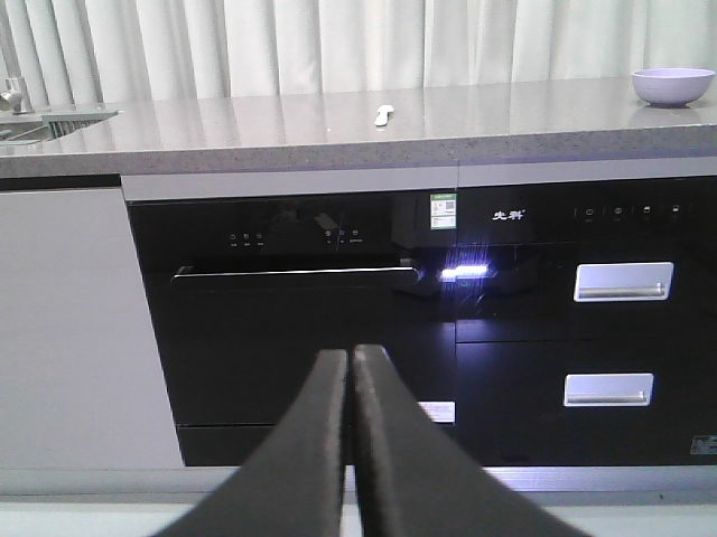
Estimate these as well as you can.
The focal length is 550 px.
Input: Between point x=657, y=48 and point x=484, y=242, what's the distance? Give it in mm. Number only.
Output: 860
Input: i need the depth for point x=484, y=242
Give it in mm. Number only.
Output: 979
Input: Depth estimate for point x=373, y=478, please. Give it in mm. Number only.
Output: 84
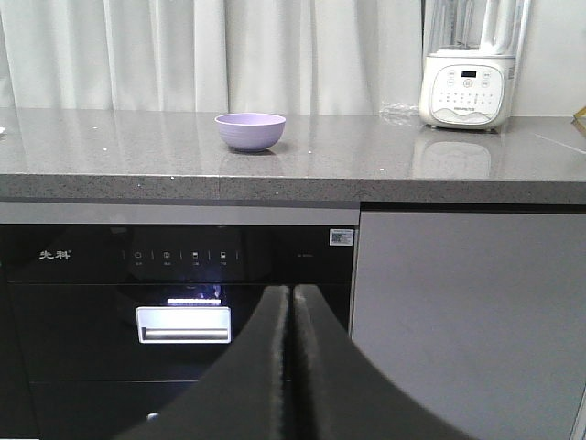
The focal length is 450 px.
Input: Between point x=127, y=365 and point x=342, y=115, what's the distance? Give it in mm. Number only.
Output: 836
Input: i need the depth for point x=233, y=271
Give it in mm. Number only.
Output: 779
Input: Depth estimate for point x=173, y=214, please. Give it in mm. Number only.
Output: 736
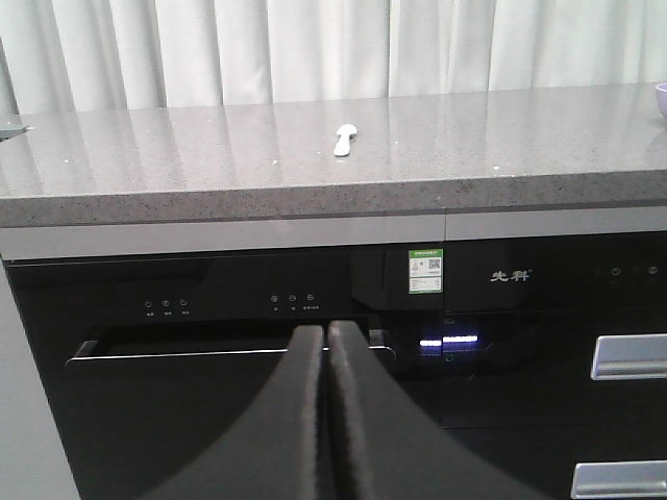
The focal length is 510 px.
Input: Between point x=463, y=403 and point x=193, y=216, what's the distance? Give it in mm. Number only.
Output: 476
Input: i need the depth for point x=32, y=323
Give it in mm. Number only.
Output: 721
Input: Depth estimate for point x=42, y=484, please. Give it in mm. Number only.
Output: 837
